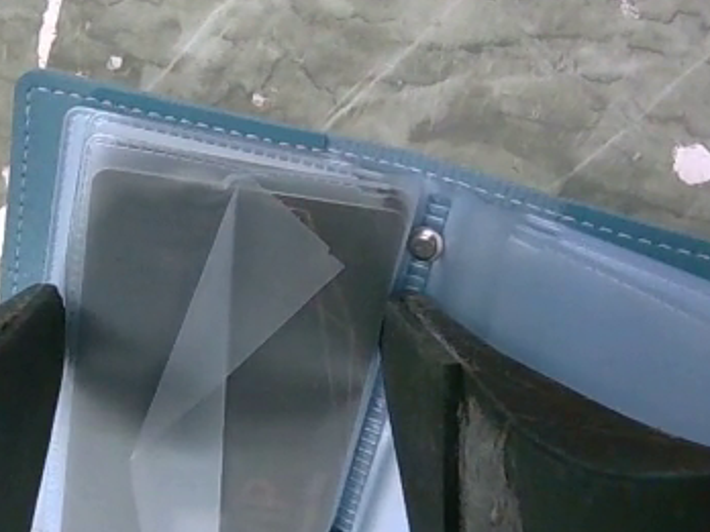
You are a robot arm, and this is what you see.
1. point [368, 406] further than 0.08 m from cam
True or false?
True
